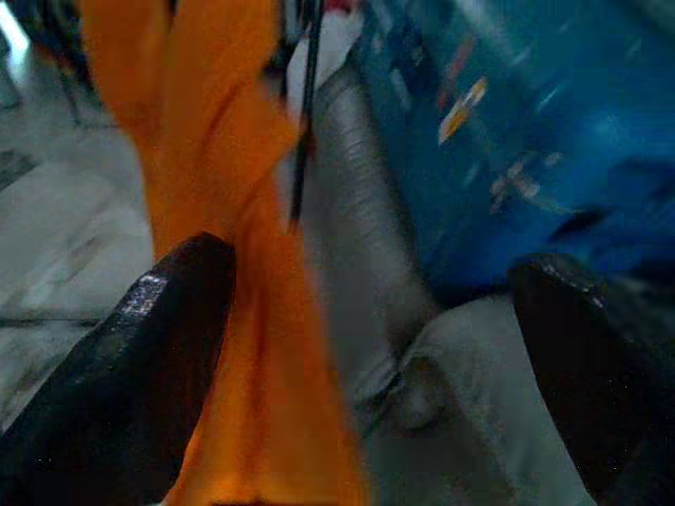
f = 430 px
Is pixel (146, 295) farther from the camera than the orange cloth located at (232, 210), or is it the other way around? the orange cloth located at (232, 210)
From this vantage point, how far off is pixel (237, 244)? 92 mm
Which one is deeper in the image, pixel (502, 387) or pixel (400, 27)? pixel (400, 27)
